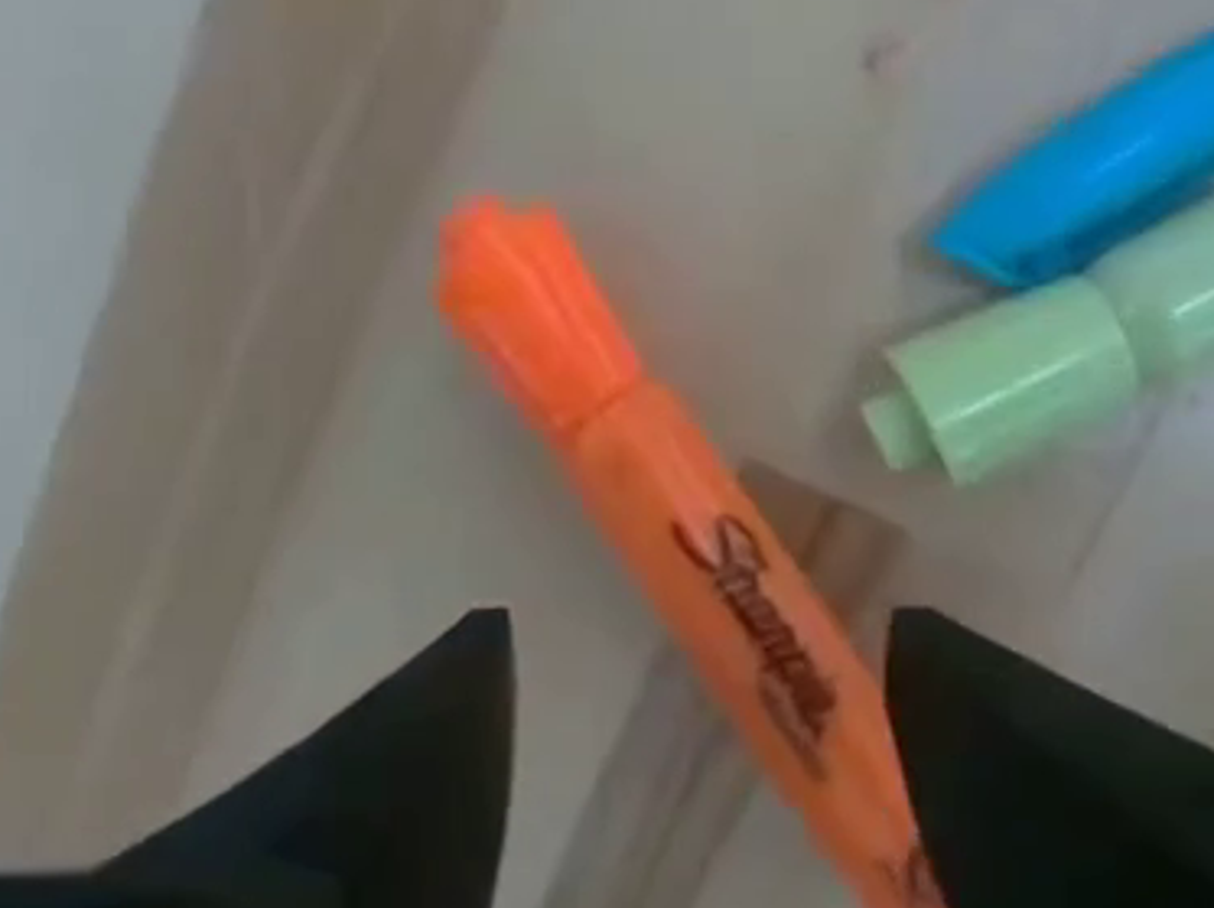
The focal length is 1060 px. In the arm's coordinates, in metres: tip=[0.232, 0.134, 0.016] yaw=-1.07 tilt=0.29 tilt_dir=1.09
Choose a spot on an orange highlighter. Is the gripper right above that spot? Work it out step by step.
Orange highlighter: at (720, 580)
Spot straight below the gripper: (702, 635)
Offset right in the picture ~ 0.001 m
Offset up in the picture ~ 0.006 m
Picture right, in the arm's axes = (cos(yaw), sin(yaw)) = (cos(-1.07), sin(-1.07)) = (0.480, -0.877)
Picture up, in the arm's axes = (-sin(yaw), cos(yaw)) = (0.877, 0.480)
Move = offset right * picture right + offset up * picture up = 0.001 * (0.480, -0.877) + 0.006 * (0.877, 0.480) = (0.006, 0.002) m
New position = tip + move = (0.232, 0.134) + (0.006, 0.002) = (0.238, 0.136) m
Length of the move = sqrt(0.006**2 + 0.002**2) = 0.006 m
Lined up (within 0.02 m)? 0.006 < 0.02, so yes
